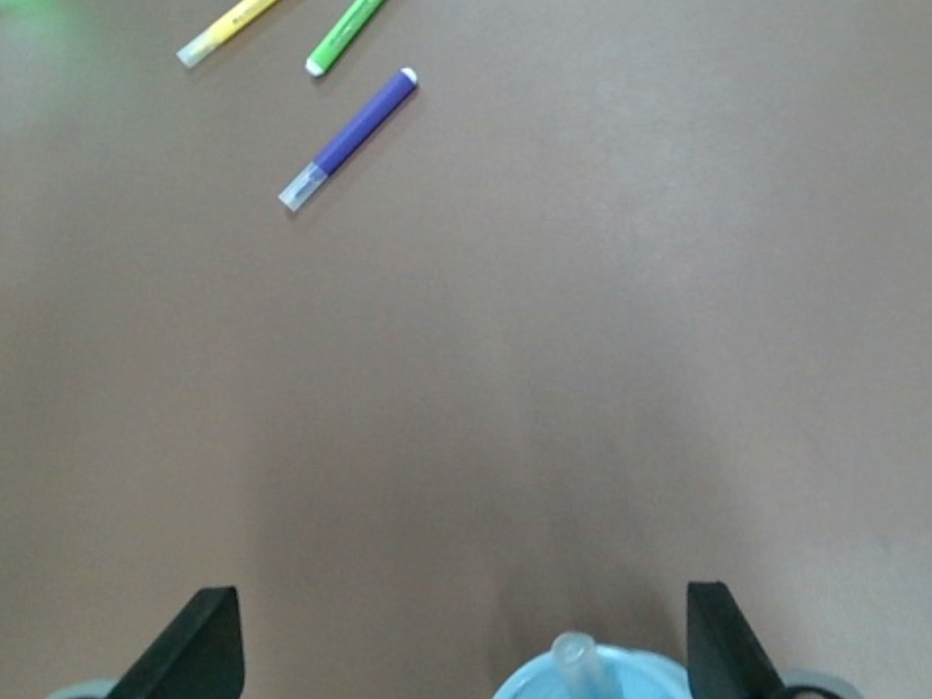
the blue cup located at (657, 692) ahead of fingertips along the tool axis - 4 inches
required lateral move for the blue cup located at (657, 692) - right
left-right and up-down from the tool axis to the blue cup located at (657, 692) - 2 inches right, 3 inches down
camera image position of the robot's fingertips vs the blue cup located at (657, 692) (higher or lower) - higher
